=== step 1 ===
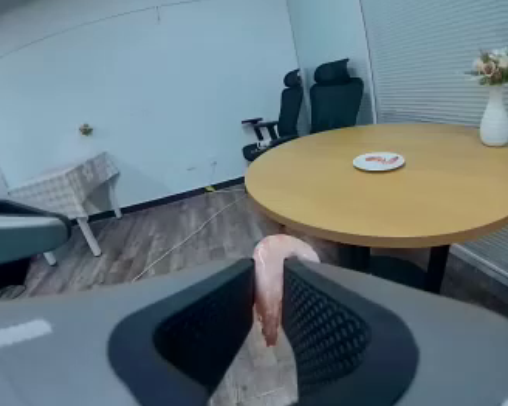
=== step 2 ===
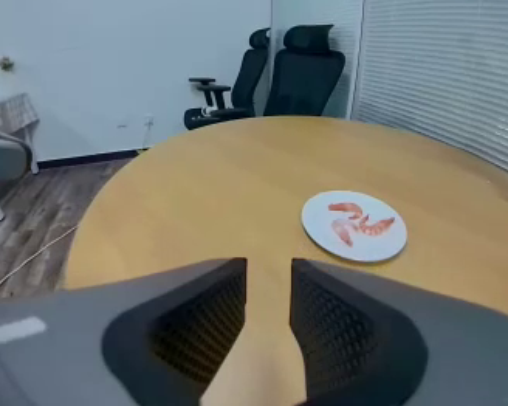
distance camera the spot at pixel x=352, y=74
0.94 m

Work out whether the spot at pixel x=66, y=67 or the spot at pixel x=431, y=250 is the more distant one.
The spot at pixel x=66, y=67

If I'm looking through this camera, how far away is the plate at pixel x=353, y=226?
0.32 m

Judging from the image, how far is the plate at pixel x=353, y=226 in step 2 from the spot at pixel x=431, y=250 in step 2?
0.11 m

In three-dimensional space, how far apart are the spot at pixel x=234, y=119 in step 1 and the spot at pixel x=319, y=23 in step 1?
1.30 m

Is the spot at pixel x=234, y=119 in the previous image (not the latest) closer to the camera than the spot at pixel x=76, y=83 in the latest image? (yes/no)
No

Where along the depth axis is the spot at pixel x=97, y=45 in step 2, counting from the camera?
1.44 m

